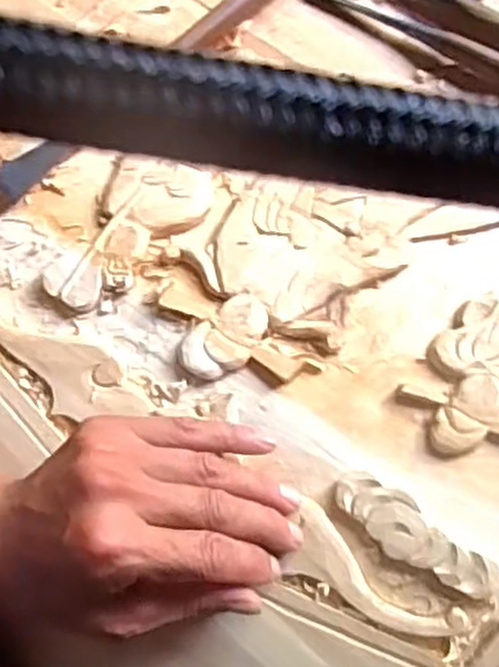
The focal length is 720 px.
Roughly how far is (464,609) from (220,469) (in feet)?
0.479

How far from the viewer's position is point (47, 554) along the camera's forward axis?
31.0 cm

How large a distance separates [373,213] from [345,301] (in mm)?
57

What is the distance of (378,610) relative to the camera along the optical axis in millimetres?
357

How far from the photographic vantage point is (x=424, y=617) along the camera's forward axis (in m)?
0.354

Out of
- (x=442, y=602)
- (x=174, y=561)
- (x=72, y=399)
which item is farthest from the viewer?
(x=72, y=399)

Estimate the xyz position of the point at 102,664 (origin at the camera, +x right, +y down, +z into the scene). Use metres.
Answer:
(-0.077, 0.174, 0.374)

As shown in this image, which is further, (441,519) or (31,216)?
(31,216)

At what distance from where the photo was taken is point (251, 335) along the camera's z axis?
1.311ft

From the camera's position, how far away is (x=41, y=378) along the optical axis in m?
0.406

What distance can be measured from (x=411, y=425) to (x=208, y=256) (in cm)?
14.9

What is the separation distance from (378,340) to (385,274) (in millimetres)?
39

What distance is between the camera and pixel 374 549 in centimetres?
36.7

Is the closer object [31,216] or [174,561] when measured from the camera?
[174,561]

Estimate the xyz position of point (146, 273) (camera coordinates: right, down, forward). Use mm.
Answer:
(-58, -32, 421)

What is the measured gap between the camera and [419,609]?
1.168ft

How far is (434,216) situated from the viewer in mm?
429

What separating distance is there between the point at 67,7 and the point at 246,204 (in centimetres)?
17.7

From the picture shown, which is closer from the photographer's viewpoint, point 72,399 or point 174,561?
point 174,561

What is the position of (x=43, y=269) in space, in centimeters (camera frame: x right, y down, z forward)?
(-11.6, -3.4, 42.6)

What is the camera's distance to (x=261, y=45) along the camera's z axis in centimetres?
48.6

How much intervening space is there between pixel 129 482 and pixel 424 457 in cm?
15.9

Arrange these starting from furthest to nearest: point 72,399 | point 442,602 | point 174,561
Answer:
point 72,399, point 442,602, point 174,561
